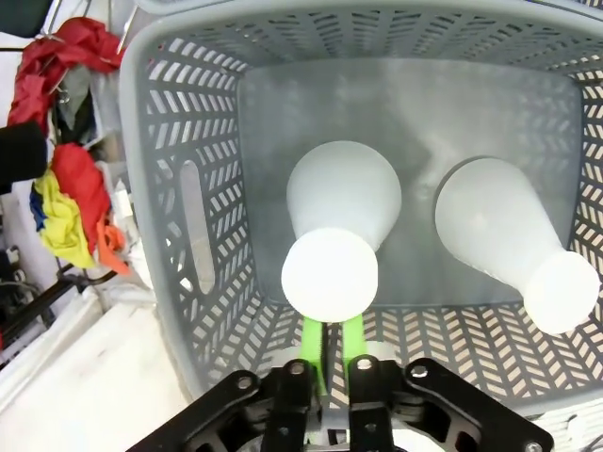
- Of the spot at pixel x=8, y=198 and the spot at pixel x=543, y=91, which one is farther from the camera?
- the spot at pixel x=8, y=198
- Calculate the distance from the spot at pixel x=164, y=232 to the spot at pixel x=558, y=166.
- around 28.8 centimetres
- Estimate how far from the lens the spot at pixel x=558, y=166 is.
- around 22.1 centimetres
